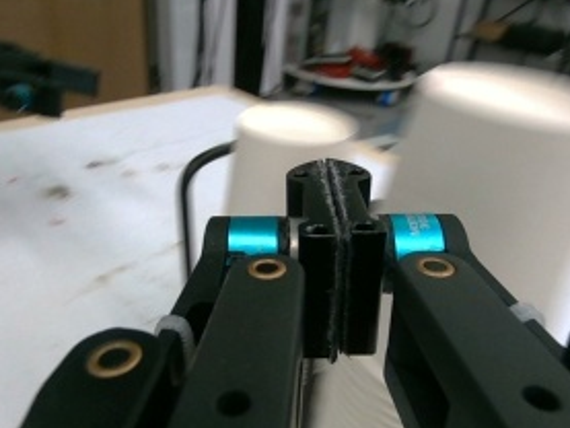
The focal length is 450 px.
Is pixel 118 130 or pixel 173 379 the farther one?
pixel 118 130

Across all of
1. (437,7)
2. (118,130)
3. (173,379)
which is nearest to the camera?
(173,379)

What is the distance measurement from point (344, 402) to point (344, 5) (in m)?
3.394

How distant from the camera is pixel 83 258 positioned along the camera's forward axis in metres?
0.354

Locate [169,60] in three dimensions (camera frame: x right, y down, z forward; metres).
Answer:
(-0.549, -0.731, 2.146)

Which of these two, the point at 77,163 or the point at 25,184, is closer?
the point at 25,184

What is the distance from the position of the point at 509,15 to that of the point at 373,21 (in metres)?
0.899

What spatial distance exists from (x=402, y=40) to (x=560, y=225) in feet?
11.895

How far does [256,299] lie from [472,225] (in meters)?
0.074

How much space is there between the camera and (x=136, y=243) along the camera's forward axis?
0.378 meters

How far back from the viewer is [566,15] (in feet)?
9.049

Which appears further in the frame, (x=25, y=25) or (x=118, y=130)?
(x=25, y=25)

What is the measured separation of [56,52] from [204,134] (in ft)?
5.135

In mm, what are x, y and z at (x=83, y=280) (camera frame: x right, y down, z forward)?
(-150, 50, 332)

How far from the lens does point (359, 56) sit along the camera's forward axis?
3152mm

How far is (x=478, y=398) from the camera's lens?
0.048m

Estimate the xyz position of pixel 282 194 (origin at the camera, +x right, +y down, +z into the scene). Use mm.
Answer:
(-1, -9, 200)

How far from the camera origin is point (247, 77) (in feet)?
5.250

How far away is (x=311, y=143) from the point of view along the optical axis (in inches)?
7.55

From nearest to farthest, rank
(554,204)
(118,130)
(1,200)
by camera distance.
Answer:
(554,204)
(1,200)
(118,130)

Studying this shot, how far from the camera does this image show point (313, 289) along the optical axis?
83mm

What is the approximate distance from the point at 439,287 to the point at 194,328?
0.127 ft

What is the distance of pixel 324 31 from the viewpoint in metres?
3.320
